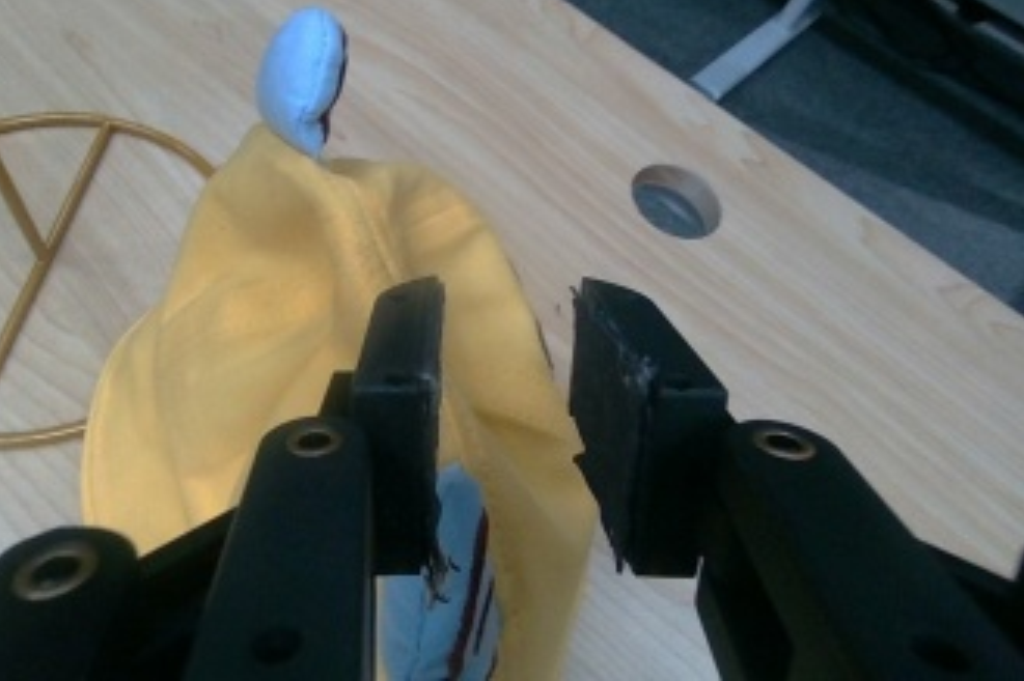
Depth estimate for the hat, please.
A) 316 mm B) 183 mm
B) 183 mm
Depth estimate for the stand, please.
A) 1104 mm B) 272 mm C) 434 mm D) 692 mm
B) 272 mm
Depth estimate for the pom-pom, please.
A) 469 mm B) 265 mm C) 150 mm D) 828 mm
C) 150 mm
Does the pom-pom surpass 8.2 mm in width?
A) No B) Yes
B) Yes
Actual length of the pom-pom, please.
30 mm
